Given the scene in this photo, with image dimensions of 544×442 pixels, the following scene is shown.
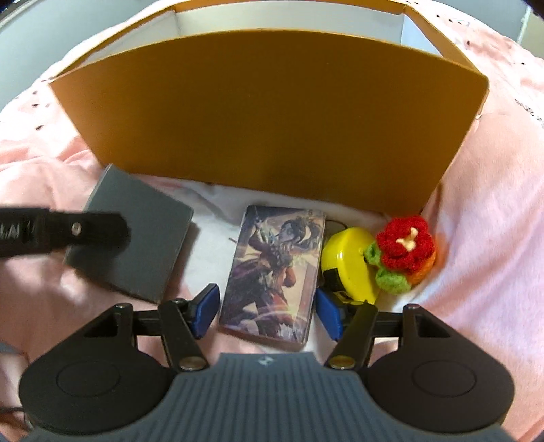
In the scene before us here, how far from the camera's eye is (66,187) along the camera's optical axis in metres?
0.165

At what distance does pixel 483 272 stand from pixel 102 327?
19.0 centimetres

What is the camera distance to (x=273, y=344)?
5.01 inches

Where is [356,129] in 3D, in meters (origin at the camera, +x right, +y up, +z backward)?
(0.048, 0.055, -0.126)

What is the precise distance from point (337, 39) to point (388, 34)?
232 millimetres

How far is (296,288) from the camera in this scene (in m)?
0.128

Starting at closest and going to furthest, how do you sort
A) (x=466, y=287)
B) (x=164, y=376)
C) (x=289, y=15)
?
(x=164, y=376)
(x=466, y=287)
(x=289, y=15)

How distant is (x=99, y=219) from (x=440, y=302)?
204 millimetres

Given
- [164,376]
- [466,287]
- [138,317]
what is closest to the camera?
[164,376]

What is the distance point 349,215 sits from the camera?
0.563ft

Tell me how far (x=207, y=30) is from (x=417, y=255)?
1.210ft

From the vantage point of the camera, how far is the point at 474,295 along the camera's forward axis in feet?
0.379

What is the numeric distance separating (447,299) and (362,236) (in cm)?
7.1

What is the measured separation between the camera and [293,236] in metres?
0.141

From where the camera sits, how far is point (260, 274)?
13.4 centimetres

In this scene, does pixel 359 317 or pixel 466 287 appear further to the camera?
pixel 466 287

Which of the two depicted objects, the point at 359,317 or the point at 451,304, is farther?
the point at 451,304

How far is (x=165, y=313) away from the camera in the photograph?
0.083 m

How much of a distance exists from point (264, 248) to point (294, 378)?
0.302 ft

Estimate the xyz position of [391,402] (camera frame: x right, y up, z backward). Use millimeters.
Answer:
(26, -37, -41)

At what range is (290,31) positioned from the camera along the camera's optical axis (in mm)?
88

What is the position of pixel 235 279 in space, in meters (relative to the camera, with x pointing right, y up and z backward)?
(-0.018, -0.027, -0.135)

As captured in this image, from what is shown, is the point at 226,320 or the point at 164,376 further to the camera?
the point at 226,320
